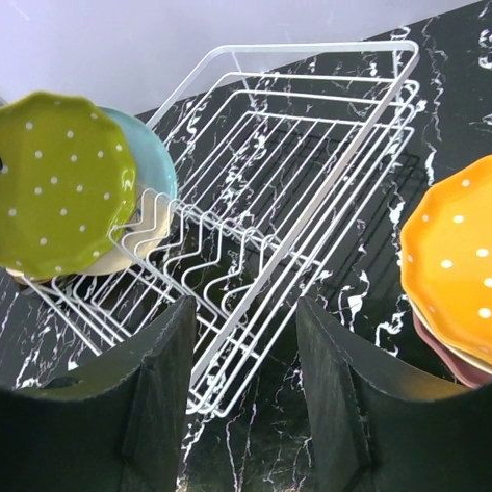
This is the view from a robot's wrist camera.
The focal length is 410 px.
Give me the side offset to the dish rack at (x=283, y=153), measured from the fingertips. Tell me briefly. I'd say 5.0 cm to the right.
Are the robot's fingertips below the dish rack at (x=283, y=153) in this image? Yes.
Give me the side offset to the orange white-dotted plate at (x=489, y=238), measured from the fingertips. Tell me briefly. I'd say 19.2 cm to the right.
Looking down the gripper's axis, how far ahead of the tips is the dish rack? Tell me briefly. 38.7 cm or so.
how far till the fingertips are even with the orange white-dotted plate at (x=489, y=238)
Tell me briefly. 13.4 cm forward.
